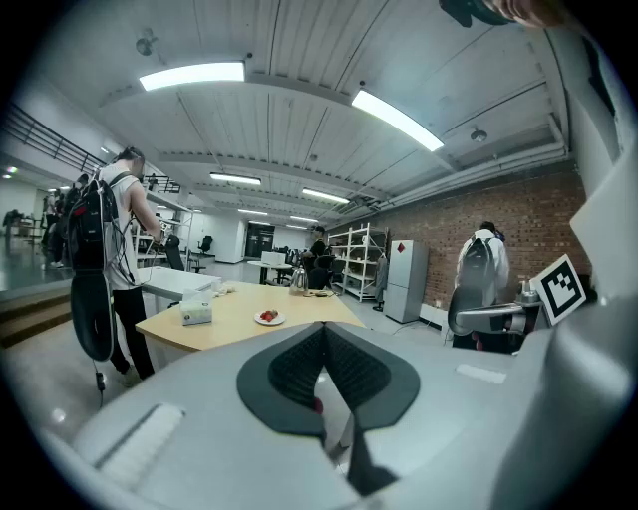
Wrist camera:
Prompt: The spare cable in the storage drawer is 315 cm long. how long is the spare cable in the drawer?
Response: The spare cable is 315 cm long.

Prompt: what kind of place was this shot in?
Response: large open indoor workspace

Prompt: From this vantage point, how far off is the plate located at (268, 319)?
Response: The plate located at (268, 319) lies at roughly 0.64 metres from the camera.

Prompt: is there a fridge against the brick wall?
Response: Yes, there's a fridge by the brick wall.

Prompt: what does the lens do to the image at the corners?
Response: fisheye distortion with black corners

